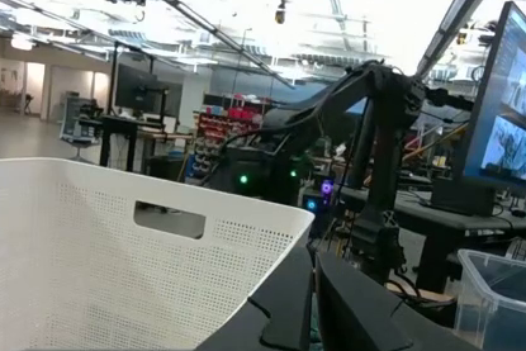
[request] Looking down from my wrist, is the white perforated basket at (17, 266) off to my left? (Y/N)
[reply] Y
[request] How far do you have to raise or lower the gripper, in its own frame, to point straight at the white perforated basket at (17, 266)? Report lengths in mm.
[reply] down 144
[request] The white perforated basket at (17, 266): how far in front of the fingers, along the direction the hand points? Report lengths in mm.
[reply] 250
